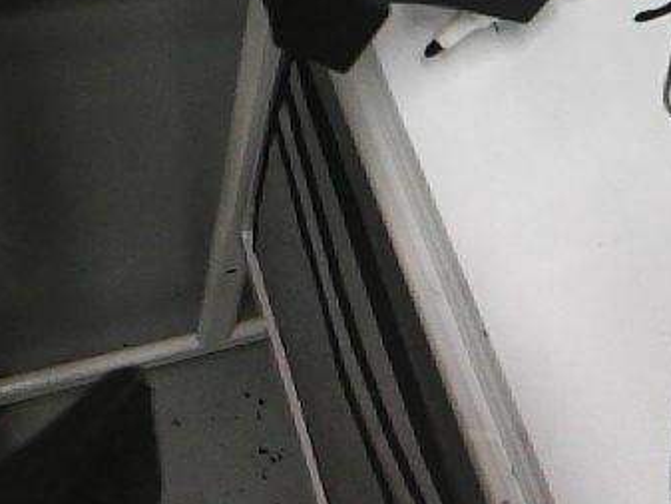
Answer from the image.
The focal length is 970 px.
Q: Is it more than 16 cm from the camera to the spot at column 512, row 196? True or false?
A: true
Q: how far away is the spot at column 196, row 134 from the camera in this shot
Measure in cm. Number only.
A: 136.4
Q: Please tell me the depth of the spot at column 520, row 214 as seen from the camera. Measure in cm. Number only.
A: 30.4
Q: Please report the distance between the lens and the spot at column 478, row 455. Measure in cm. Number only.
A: 29.4
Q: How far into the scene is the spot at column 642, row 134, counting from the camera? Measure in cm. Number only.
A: 28.2
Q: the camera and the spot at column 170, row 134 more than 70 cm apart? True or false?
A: true
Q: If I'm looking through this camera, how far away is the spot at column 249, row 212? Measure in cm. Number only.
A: 75.8
